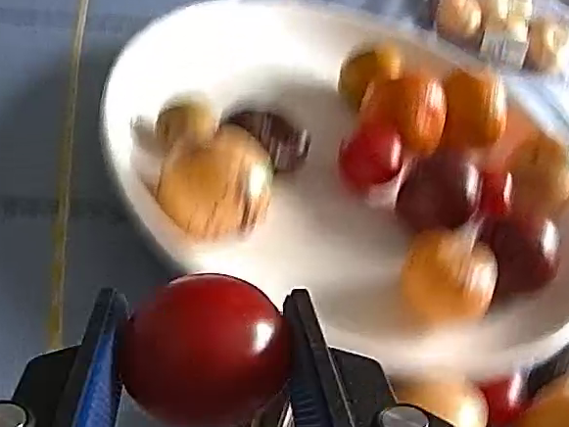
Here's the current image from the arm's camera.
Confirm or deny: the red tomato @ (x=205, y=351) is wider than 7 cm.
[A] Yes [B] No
B
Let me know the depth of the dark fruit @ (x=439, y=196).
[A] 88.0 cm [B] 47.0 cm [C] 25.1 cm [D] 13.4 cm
C
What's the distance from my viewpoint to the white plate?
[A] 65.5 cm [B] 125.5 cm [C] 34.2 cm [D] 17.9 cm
C
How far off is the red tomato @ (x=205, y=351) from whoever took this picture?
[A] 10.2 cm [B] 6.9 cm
A
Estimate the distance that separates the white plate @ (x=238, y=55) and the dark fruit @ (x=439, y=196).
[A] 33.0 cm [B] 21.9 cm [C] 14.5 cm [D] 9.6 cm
C
